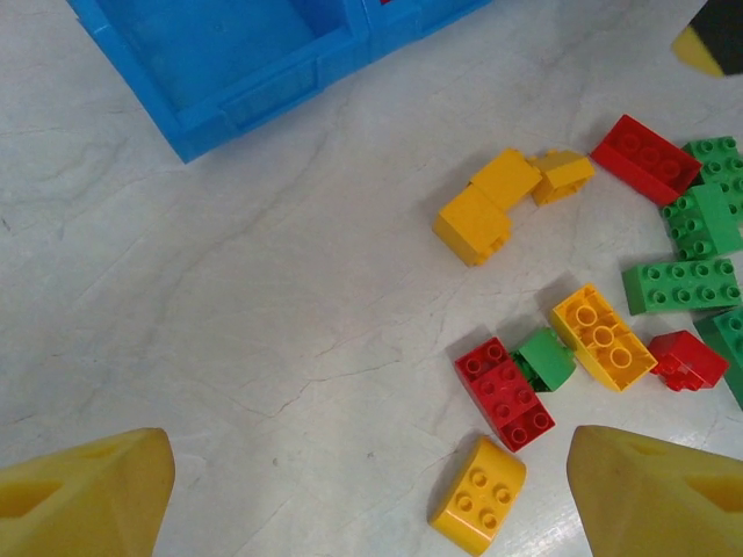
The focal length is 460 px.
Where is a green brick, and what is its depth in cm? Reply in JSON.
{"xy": [685, 284], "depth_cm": 29.6}
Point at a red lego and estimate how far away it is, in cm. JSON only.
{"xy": [633, 151], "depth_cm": 31.8}
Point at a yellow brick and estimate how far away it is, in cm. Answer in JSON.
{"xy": [470, 515], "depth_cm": 26.0}
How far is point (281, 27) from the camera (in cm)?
36.7
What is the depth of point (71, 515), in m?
0.063
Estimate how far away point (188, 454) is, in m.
0.289
